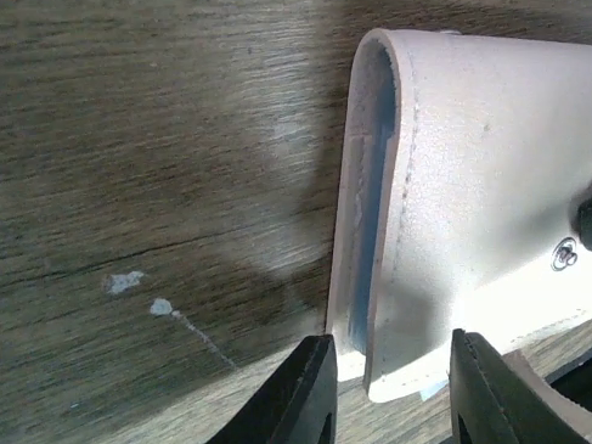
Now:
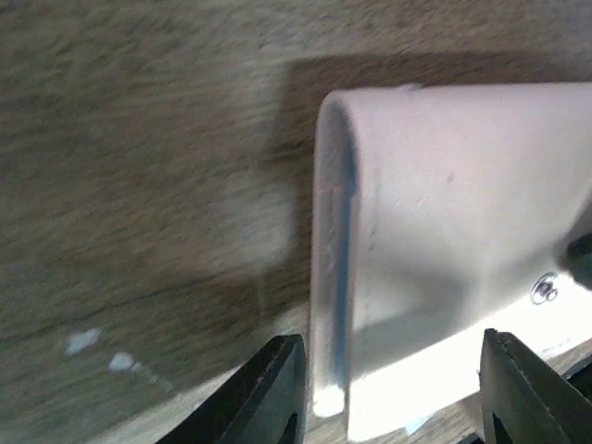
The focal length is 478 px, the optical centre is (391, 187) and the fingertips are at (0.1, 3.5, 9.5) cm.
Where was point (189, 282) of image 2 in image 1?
[231, 229]
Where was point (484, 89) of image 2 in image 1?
[522, 42]
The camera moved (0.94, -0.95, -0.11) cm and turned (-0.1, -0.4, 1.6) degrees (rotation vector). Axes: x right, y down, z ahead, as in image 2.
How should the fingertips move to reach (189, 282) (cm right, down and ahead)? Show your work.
Match in image 1: (231, 229)
Lens distortion: small
Without the rotation = (231, 229) rotated by (0.1, 0.4, -1.6) degrees = (236, 232)
Disparity in y = 232 − 282 = -50 px
Pixels from centre = 232 − 187 = 45 px
Depth = (focal length × move down − pixels from centre × move ahead) ÷ disparity = (478 × (-0.95) − 45 × (-0.11)) ÷ (-50) = (-454.1 − (-4.95)) ÷ (-50) = -449.15 ÷ (-50) = 9.0 cm
Right of the camera = (x − centre x) × depth ÷ focal length = (189 − 391) × 9.0 ÷ 478 = -3.8 cm
Down from the camera = (y − centre y) × depth ÷ focal length = (282 − 187) × 9.0 ÷ 478 = 1.8 cm
Offset = (right, down, depth) − fingertips = (-3.8, 1.8, 9.0) − (0.1, 3.5, 9.5) = (-3.9, -1.7, -0.5) cm
Is that point where the fingertips would close? maybe
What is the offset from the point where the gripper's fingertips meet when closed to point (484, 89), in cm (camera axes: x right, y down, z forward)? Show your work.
Match in image 1: (522, 42)
Lens distortion: small
Without the rotation = (522, 42) rotated by (0.1, 0.4, -1.6) degrees = (522, 37)
Disparity in y = 37 − 89 = -52 px
Pixels from centre = 37 − 187 = -150 px
Depth = (focal length × move down − pixels from centre × move ahead) ÷ disparity = (478 × (-0.95) − (-150) × (-0.11)) ÷ (-52) = (-454.1 − 16.5) ÷ (-52) = -470.6 ÷ (-52) = 9.1 cm
Right of the camera = (x − centre x) × depth ÷ focal length = (484 − 391) × 9.1 ÷ 478 = 1.8 cm
Down from the camera = (y − centre y) × depth ÷ focal length = (89 − 187) × 9.1 ÷ 478 = -1.9 cm
Offset = (right, down, depth) − fingertips = (1.8, -1.9, 9.1) − (0.1, 3.5, 9.5) = (1.7, -5.4, -0.4) cm
Is that point where the fingertips would close? no
